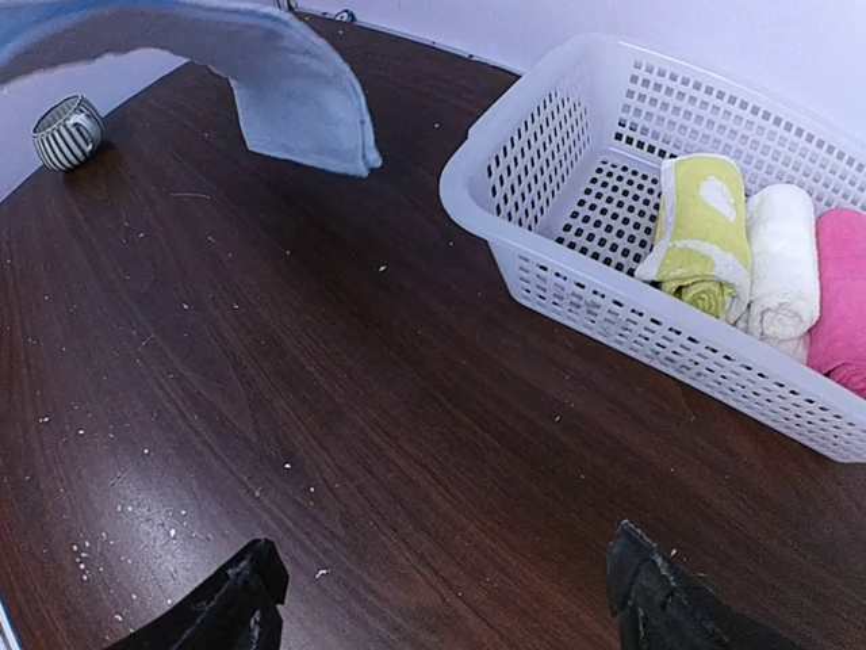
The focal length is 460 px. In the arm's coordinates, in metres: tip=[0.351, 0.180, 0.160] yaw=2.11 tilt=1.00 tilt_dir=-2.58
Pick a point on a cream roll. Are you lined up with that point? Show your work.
Cream roll: pixel (778, 264)
Going straight down, the gripper lands at: (458, 582)
Gap right in the image ≈ 0.215 m
Gap up in the image ≈ 0.157 m
Image right, in the arm's axes = (cos(yaw), sin(yaw)) = (cos(2.11), sin(2.11)) = (-0.513, 0.858)
Image up, in the arm's axes = (-sin(yaw), cos(yaw)) = (-0.858, -0.513)
Move = gap right * image right + gap up * image up = 0.215 * (-0.513, 0.858) + 0.157 * (-0.858, -0.513) = (-0.245, 0.104) m
Target = tip + move = (0.351, 0.180) + (-0.245, 0.104) = (0.106, 0.284) m
Length of the move = sqrt((-0.245)^2 + 0.104^2) = 0.266 m
Lined up (within 0.02 m)? 0.266 >= 0.02, so no
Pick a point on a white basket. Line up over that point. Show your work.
White basket: pixel (541, 136)
Going straight down, the gripper lands at: (458, 582)
Gap right in the image ≈ 0.066 m
Gap up in the image ≈ 0.256 m
Image right, in the arm's axes = (cos(yaw), sin(yaw)) = (cos(2.11), sin(2.11)) = (-0.513, 0.858)
Image up, in the arm's axes = (-sin(yaw), cos(yaw)) = (-0.858, -0.513)
Move = gap right * image right + gap up * image up = 0.066 * (-0.513, 0.858) + 0.256 * (-0.858, -0.513) = (-0.254, -0.075) m
Target = tip + move = (0.351, 0.180) + (-0.254, -0.075) = (0.097, 0.105) m
Length of the move = sqrt((-0.254)^2 + (-0.075)^2) = 0.265 m
Already lined up (within 0.02 m)? 0.265 >= 0.02, so no
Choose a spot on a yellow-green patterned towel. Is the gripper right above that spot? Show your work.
Yellow-green patterned towel: pixel (704, 230)
Going straight down, the gripper lands at: (458, 582)
Gap right in the image ≈ 0.160 m
Gap up in the image ≈ 0.177 m
Image right, in the arm's axes = (cos(yaw), sin(yaw)) = (cos(2.11), sin(2.11)) = (-0.513, 0.858)
Image up, in the arm's axes = (-sin(yaw), cos(yaw)) = (-0.858, -0.513)
Move = gap right * image right + gap up * image up = 0.160 * (-0.513, 0.858) + 0.177 * (-0.858, -0.513) = (-0.234, 0.046) m
Target = tip + move = (0.351, 0.180) + (-0.234, 0.046) = (0.117, 0.226) m
Length of the move = sqrt((-0.234)^2 + 0.046^2) = 0.238 m
Lined up (within 0.02 m)? 0.238 >= 0.02, so no
